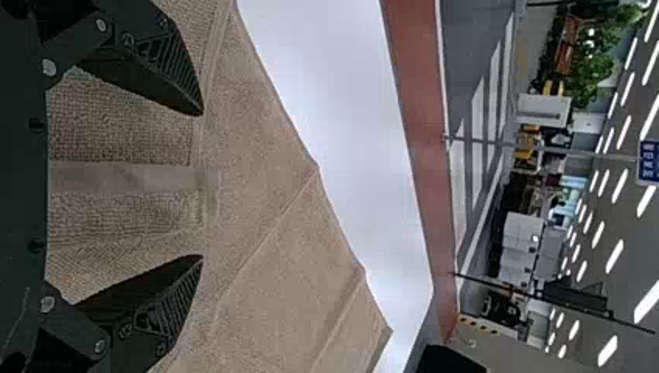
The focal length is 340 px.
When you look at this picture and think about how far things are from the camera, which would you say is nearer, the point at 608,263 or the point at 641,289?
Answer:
The point at 641,289.
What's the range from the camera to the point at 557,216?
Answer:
923 centimetres.
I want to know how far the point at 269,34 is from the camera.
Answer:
25 centimetres.
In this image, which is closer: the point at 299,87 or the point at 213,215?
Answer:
The point at 213,215.
